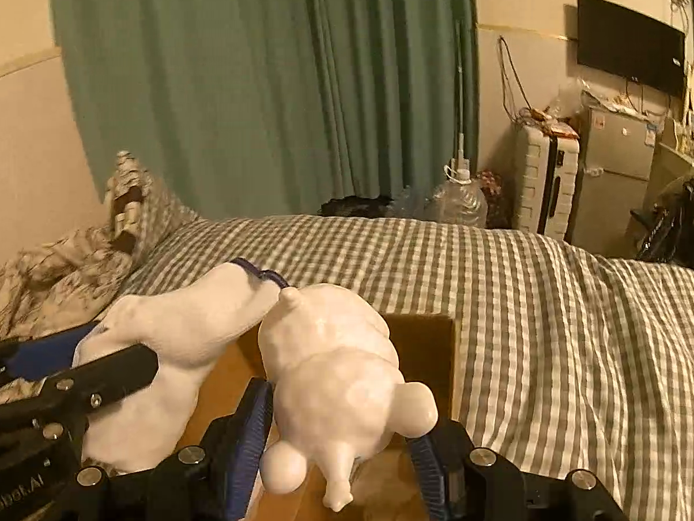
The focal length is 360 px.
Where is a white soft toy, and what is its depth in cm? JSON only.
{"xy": [342, 394], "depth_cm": 9.7}
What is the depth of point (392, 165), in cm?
209.6
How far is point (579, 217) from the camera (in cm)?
146.3
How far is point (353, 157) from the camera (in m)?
2.159
